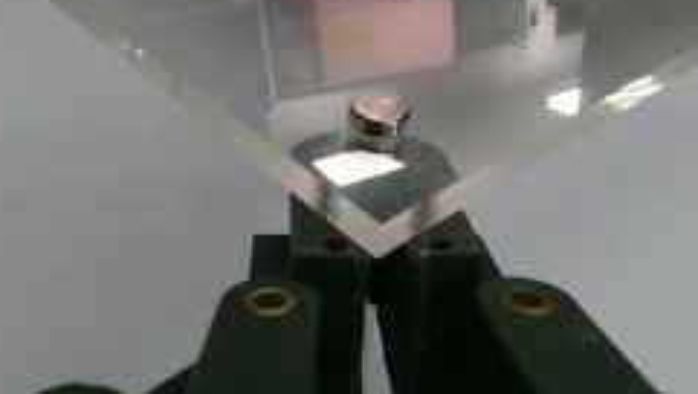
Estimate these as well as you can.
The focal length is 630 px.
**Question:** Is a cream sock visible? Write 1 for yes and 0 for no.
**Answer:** 0

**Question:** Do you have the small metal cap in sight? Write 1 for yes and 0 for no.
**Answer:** 1

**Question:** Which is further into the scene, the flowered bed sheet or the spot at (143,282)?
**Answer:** Not in the image

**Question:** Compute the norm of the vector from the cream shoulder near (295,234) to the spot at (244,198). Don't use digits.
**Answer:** Cream shoulder not visible

